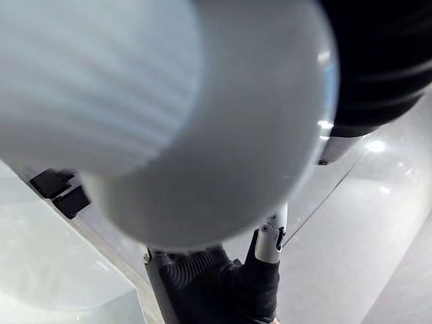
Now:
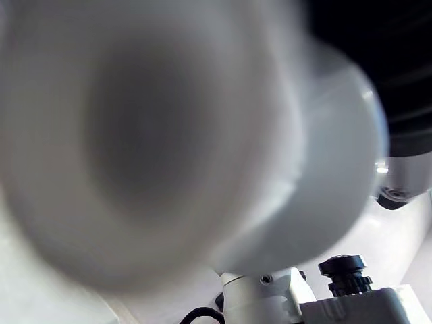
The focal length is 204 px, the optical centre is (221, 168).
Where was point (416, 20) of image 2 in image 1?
on the gripper
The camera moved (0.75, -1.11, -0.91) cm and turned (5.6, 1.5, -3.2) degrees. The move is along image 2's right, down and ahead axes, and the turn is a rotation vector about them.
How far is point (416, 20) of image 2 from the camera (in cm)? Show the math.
Same point in image 1: it moves with the camera, so can't triangulate
Depth ~ 9.8 cm
